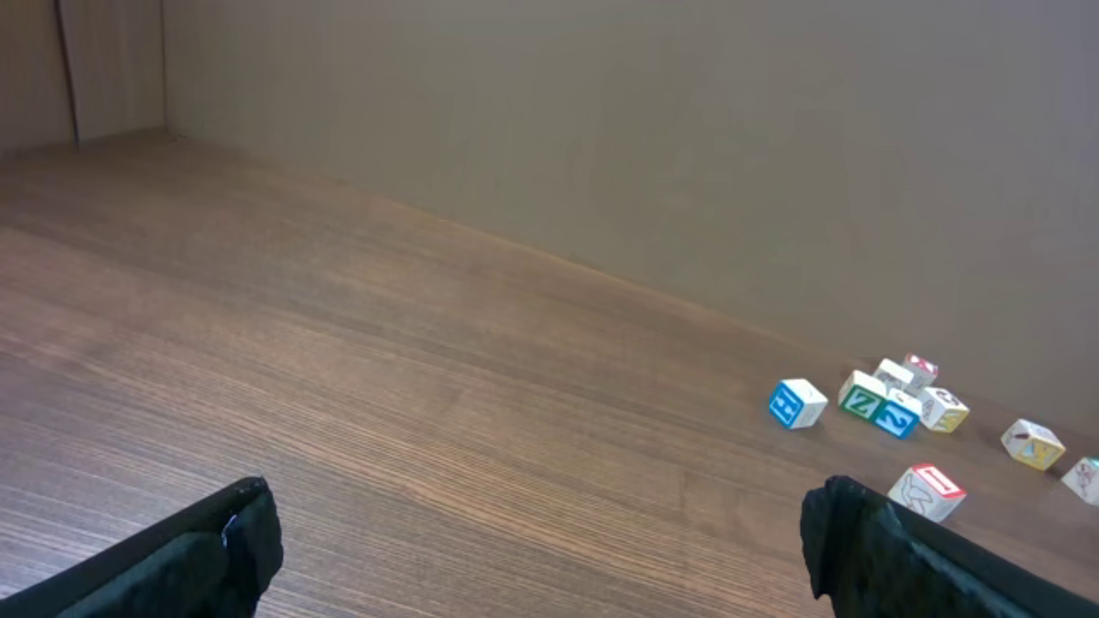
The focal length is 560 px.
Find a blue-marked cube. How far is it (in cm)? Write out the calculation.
Location: (799, 402)
Edges: (778, 385), (815, 421)
Apparent span = sqrt((815 - 778)^2 + (421 - 385)^2) = 52 px
True span: about 4.2 cm
Depth = focal length * true span / apparent span = 560 * 4.2 / 52 = 45.2 cm
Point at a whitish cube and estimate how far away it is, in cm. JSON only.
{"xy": [945, 411], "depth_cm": 52.4}
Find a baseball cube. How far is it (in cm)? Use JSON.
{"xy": [924, 490], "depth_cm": 40.2}
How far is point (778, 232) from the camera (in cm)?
58.9
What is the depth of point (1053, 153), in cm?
50.9
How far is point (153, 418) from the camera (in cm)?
30.2
